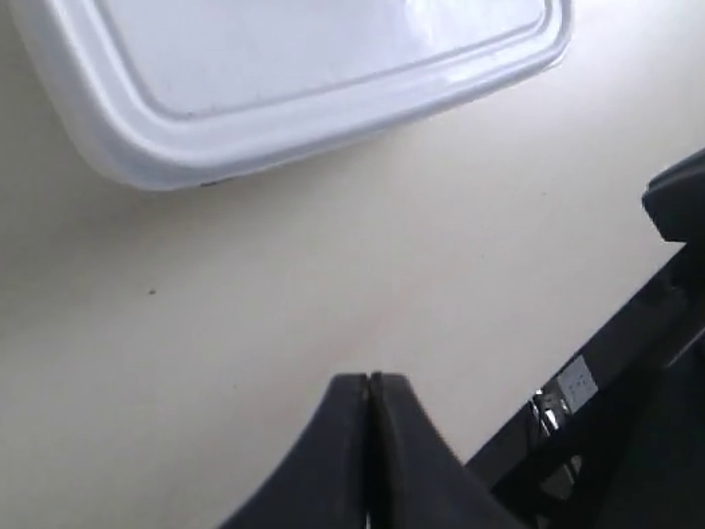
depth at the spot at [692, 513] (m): 0.346
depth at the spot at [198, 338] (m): 0.235
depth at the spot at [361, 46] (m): 0.195
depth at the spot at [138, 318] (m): 0.226
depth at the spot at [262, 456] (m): 0.243
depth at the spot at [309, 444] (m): 0.090
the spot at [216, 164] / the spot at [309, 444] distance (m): 0.102
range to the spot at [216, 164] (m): 0.173
